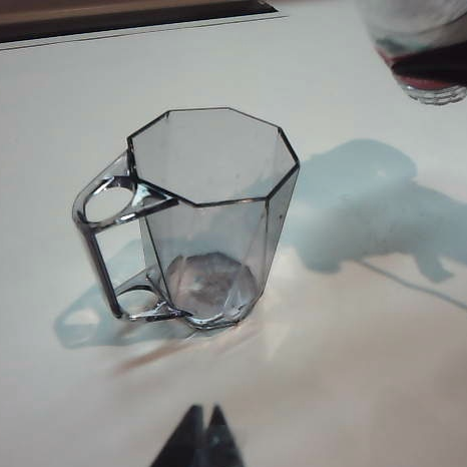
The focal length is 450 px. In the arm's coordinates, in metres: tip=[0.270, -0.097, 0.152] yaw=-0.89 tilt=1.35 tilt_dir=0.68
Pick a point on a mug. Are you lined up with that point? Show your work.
Mug: pixel (208, 174)
Where the gripper would land if lowered vertically: below the image
Offset right in the image ≈ -0.016 m
Offset up in the image ≈ 0.171 m
Image right, in the arm's axes = (cos(yaw), sin(yaw)) = (cos(-0.89), sin(-0.89)) = (0.629, -0.777)
Image up, in the arm's axes = (-sin(yaw), cos(yaw)) = (0.777, 0.629)
Move = offset right × image right + offset up × image up = -0.016 × (0.629, -0.777) + 0.171 × (0.777, 0.629) = (0.123, 0.120) m
Goal = tip + move = (0.270, -0.097) + (0.123, 0.120) = (0.393, 0.023) m
Length of the move = √(0.123² + 0.120²) = 0.172 m
Lined up (within 0.02 m)? 0.172 ≥ 0.02, so no
